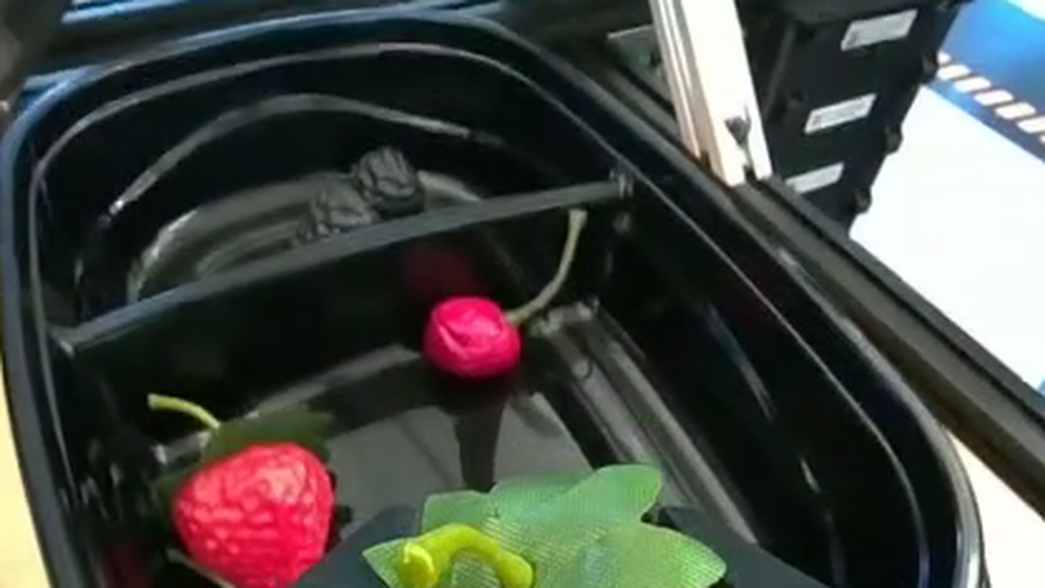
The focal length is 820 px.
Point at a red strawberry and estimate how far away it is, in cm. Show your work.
Position in the image: (254, 503)
Edge pixels: (202, 564), (320, 463)
Apparent size = √((320 − 202)² + (564 − 463)²) = 155 px
Actual size ≈ 3.1 cm
Distance = focal length × actual size ÷ apparent size = 820 × 3.1 ÷ 155 = 16.4 cm
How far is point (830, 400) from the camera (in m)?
0.165
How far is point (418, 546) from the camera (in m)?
0.085
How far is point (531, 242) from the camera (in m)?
0.210
